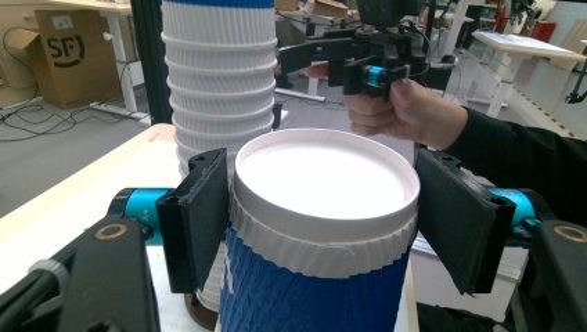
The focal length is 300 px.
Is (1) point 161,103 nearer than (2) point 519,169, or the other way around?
(2) point 519,169

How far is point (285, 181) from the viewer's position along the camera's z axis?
79 millimetres

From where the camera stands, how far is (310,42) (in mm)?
298

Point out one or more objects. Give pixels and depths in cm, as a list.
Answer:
- cardboard box [64, 57]: 210.4 cm

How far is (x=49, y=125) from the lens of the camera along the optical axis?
78.37 inches

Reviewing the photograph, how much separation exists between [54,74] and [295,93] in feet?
6.050

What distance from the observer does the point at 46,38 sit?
1.993 metres

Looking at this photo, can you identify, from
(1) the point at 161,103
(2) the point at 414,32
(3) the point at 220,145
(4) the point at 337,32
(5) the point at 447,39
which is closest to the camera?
(3) the point at 220,145

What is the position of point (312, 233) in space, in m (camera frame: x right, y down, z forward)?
(0.004, 0.015, 0.066)

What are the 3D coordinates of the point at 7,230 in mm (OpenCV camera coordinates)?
(-387, 87, 404)

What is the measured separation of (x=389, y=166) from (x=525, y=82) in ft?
14.090

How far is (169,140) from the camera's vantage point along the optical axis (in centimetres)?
65.5

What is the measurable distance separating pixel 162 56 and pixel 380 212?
1.439 metres

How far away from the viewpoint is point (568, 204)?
1.159ft

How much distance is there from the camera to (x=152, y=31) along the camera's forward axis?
1224 millimetres

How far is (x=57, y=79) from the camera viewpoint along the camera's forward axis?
83.49 inches

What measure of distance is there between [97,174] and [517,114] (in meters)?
3.517

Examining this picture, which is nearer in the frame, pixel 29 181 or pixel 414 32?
pixel 414 32
